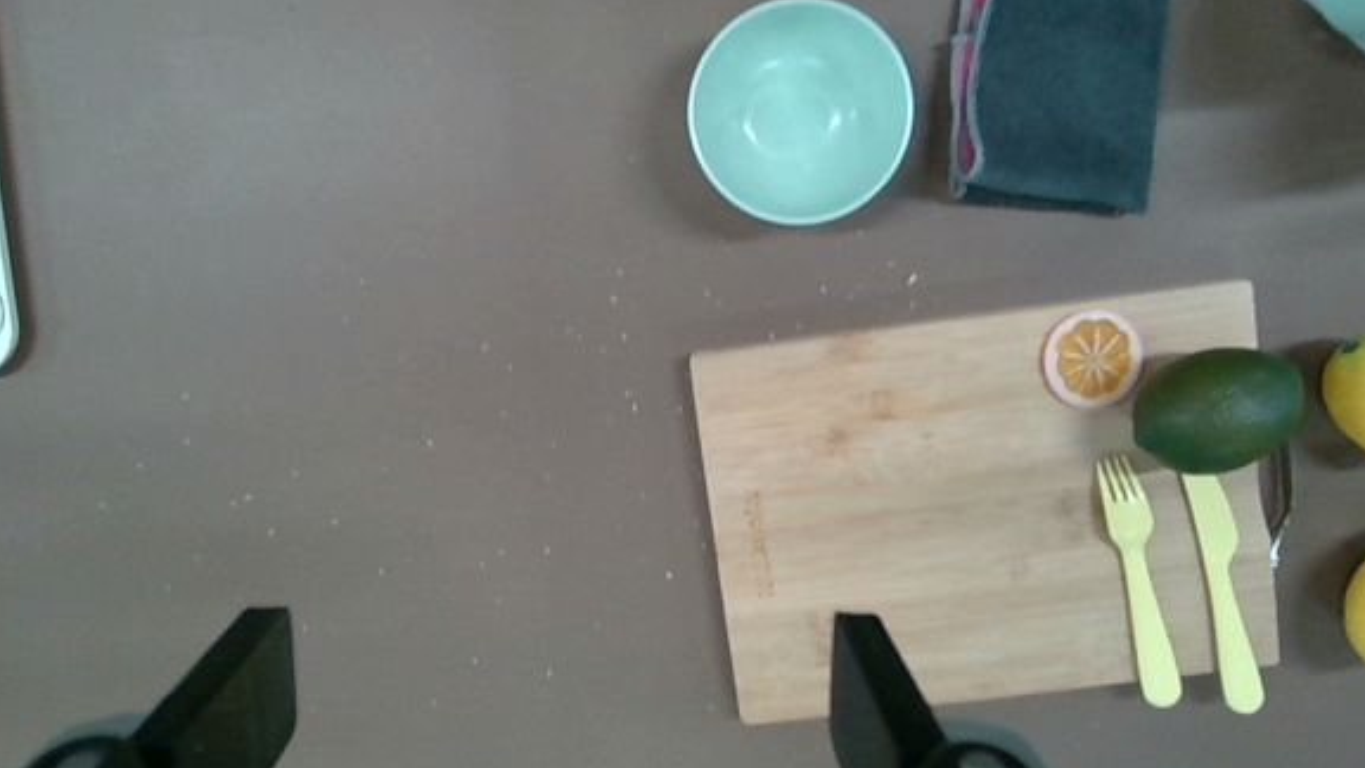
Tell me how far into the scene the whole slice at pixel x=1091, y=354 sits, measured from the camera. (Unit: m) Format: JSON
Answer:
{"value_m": 0.531}
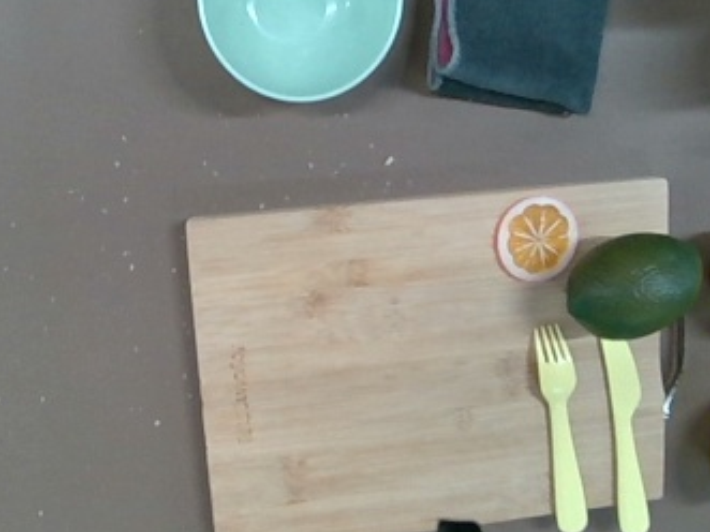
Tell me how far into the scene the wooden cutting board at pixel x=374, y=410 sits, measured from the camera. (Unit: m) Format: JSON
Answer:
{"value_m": 0.568}
